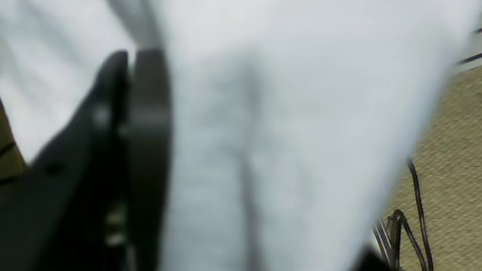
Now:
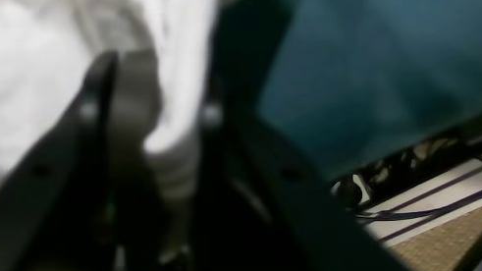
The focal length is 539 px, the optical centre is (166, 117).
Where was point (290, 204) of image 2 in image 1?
on the gripper
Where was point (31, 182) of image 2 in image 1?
on the gripper
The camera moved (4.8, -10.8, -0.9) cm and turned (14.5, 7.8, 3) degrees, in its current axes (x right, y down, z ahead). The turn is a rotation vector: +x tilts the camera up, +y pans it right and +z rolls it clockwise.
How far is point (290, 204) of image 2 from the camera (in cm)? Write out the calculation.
Same point in image 1: it moves with the camera, so can't triangulate
Estimated depth ≈ 7.6 cm
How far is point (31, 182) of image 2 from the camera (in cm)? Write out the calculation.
Same point in image 1: it moves with the camera, so can't triangulate
Estimated depth ≈ 8.0 cm
